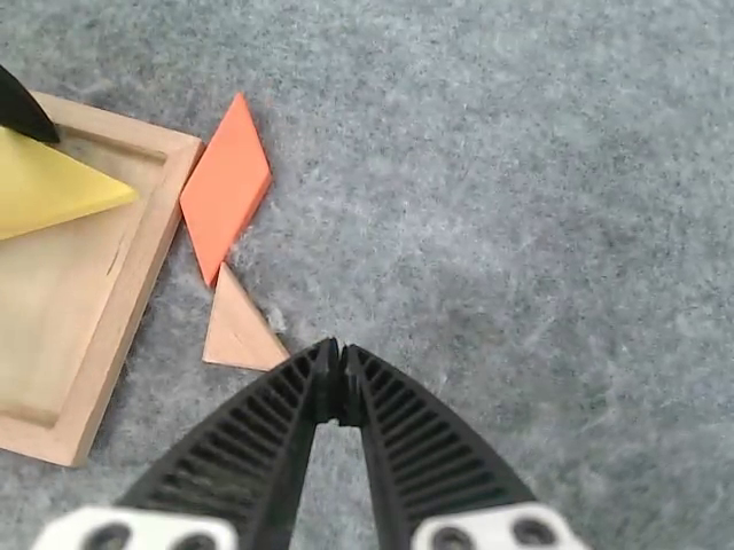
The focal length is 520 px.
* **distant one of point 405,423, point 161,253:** point 161,253
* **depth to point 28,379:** 177 mm
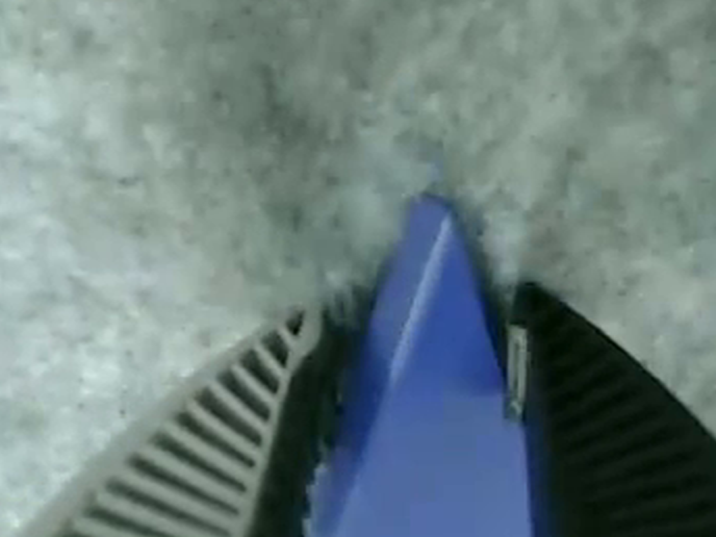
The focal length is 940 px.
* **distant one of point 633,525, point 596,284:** point 596,284
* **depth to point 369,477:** 120 mm
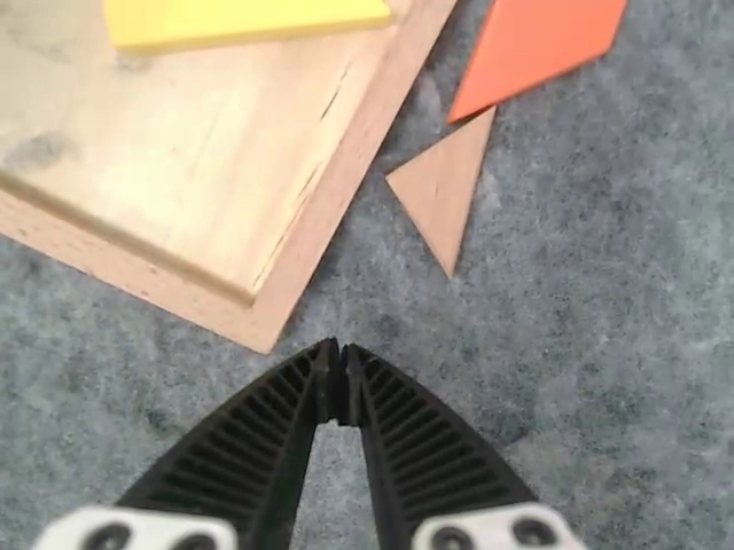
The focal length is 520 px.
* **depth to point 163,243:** 138 mm
